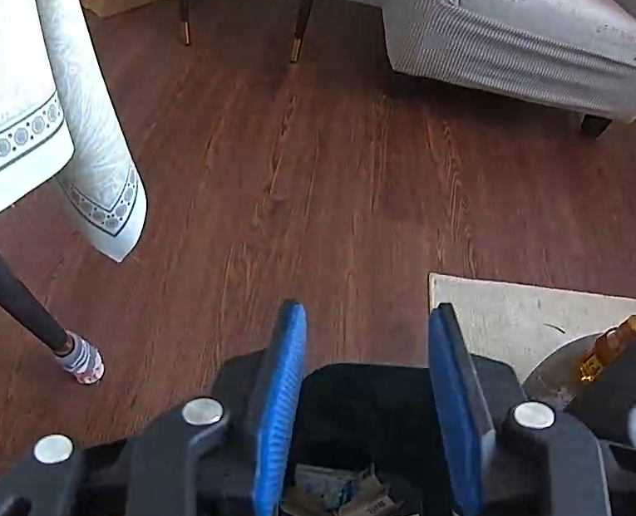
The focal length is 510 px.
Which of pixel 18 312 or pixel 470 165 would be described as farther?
pixel 470 165

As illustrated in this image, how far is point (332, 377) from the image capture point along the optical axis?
0.438 meters

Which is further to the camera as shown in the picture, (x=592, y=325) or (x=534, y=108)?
(x=534, y=108)

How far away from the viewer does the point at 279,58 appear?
123.3 cm

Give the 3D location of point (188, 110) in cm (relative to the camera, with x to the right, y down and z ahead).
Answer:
(-28.6, -31.1, 105.2)

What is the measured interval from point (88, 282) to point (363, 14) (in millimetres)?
1191

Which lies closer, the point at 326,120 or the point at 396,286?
the point at 396,286

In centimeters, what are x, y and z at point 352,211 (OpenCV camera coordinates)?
(6.4, -8.5, 93.4)

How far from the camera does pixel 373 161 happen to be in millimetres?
1031

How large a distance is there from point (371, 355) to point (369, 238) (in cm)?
23.2

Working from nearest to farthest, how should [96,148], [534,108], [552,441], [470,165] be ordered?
1. [552,441]
2. [96,148]
3. [470,165]
4. [534,108]

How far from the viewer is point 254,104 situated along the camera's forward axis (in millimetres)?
1103

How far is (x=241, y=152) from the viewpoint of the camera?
996 millimetres

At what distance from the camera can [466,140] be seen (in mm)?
1125

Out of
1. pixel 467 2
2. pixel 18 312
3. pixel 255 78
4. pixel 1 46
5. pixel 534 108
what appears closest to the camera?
pixel 1 46

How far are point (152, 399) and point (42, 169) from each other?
45.1 cm

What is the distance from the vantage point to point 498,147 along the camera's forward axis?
112.9 centimetres

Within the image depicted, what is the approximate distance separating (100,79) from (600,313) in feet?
2.921

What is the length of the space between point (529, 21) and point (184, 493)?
3.572 ft

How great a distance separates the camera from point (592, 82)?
3.317 feet

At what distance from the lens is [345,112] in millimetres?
1126

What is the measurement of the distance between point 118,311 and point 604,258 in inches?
36.41

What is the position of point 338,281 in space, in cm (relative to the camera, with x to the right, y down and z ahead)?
(3.4, 3.8, 83.5)
